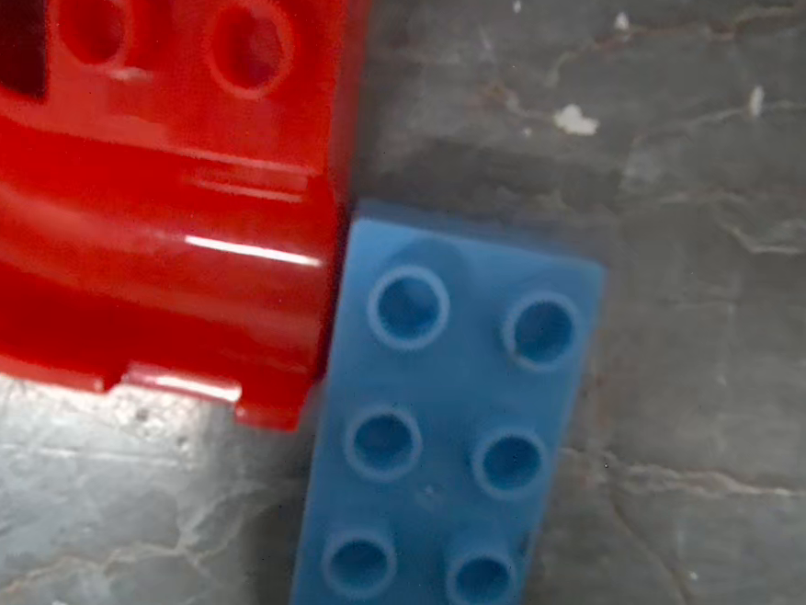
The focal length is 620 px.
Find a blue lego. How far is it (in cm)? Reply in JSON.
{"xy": [466, 312], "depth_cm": 7.6}
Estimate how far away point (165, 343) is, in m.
0.079
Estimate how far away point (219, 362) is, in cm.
7.9
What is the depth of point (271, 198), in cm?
7.7
